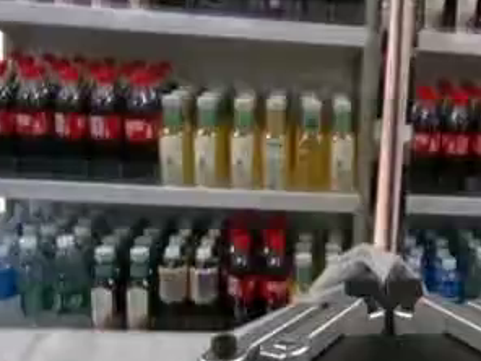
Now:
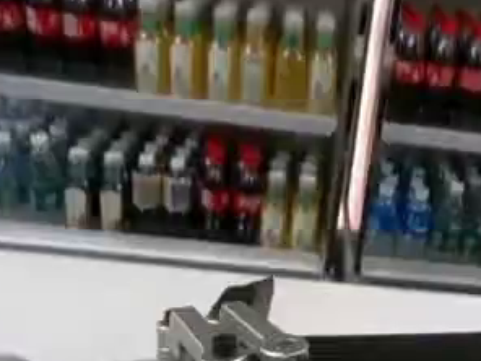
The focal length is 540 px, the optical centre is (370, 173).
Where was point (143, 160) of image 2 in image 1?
[169, 252]
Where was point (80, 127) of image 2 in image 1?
[104, 226]
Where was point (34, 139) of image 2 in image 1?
[60, 240]
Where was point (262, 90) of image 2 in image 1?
[284, 173]
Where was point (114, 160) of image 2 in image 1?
[139, 255]
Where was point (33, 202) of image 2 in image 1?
[58, 305]
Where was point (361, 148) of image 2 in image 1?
[386, 221]
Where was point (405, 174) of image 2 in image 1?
[429, 245]
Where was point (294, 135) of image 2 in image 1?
[318, 215]
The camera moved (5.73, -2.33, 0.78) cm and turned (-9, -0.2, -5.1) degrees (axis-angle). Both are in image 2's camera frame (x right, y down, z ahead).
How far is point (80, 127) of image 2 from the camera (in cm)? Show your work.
In image 1: (104, 226)
Lens distortion: small
With the camera's turn undone = (104, 226) rotated by (9, 0.2, 5.1) degrees = (106, 117)
Disparity in x = 106 − 80 = 26 px
Pixels from centre = 106 − 370 = -264 px
Depth = (focal length × move right − pixels from centre × move ahead) ÷ disparity = (540 × 5.73 − (-264) × 0.78) ÷ 26 = (3094.2 − (-205.92)) ÷ 26 = 3300.12 ÷ 26 = 126.9 cm
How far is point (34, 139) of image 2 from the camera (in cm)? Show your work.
In image 1: (60, 240)
Lens distortion: small
With the camera's turn undone = (60, 240) rotated by (9, 0.2, 5.1) degrees = (63, 127)
Disparity in x = 63 − 34 = 29 px
Pixels from centre = 63 − 370 = -307 px
Depth = (focal length × move right − pixels from centre × move ahead) ÷ disparity = (540 × 5.73 − (-307) × 0.78) ÷ 29 = (3094.2 − (-239.46)) ÷ 29 = 3333.66 ÷ 29 = 115.0 cm
